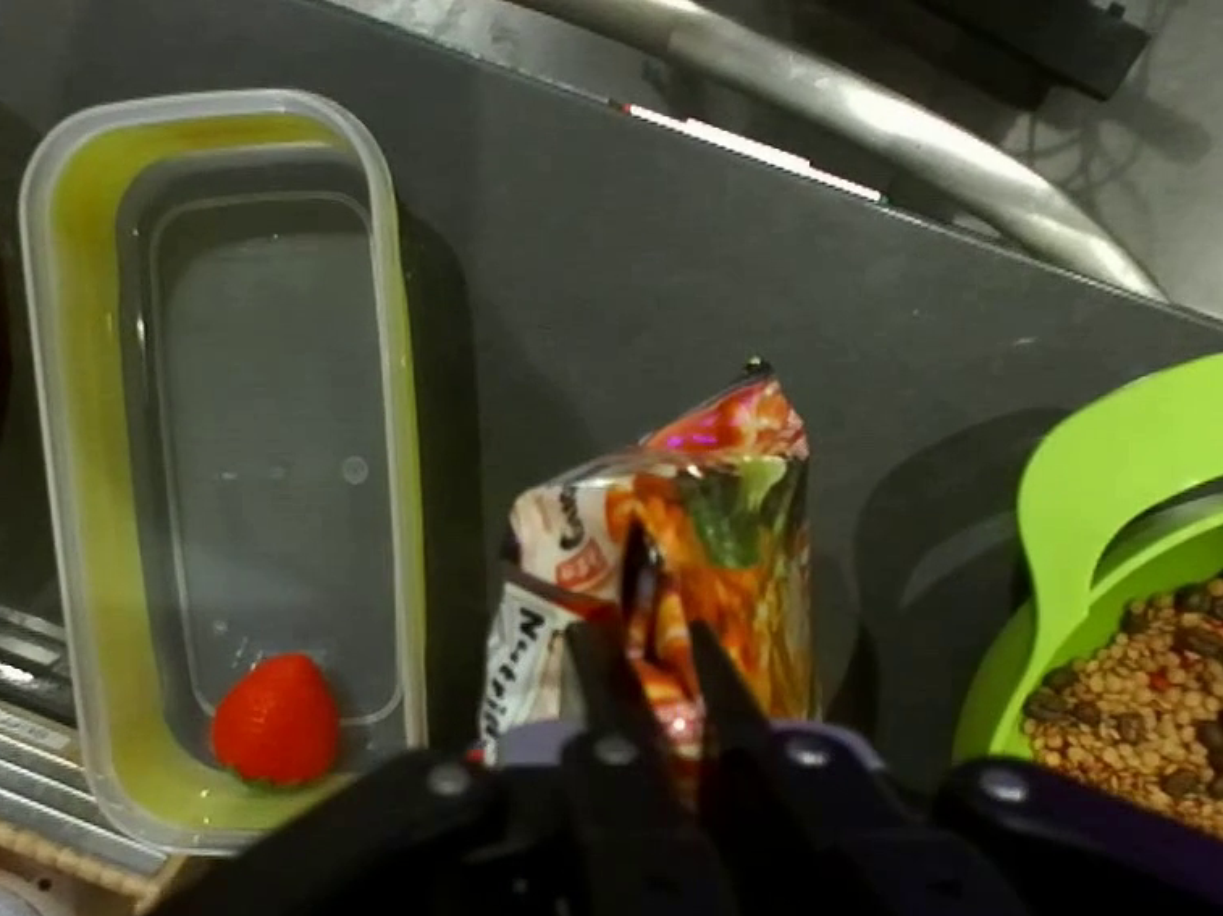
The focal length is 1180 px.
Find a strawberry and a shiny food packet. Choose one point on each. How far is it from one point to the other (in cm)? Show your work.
Strawberry: pixel (280, 716), depth ≈ 41.0 cm
Shiny food packet: pixel (661, 535), depth ≈ 16.5 cm
Difference in the image plane ≈ 10.1 cm
Depth difference = 41.0 − 16.5 = 24.5 cm
Distance = √(difference in the image plane² + depth difference²) = √(10.1² + 24.5²) = 26.5 cm
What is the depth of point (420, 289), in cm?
41.3
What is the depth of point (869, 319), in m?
0.394
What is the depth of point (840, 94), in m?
0.452
